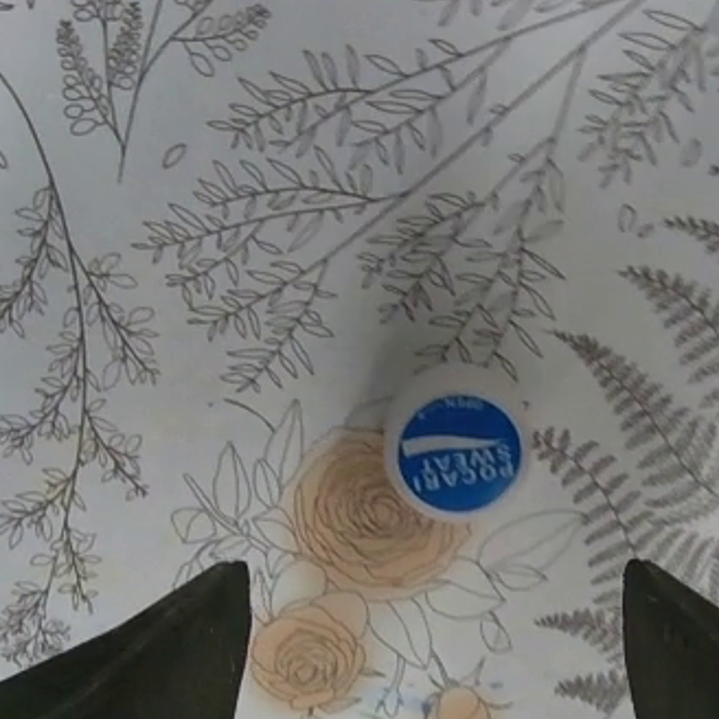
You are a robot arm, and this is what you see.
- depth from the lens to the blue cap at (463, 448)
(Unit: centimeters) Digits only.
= 16.8
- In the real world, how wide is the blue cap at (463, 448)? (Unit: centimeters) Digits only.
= 2.5
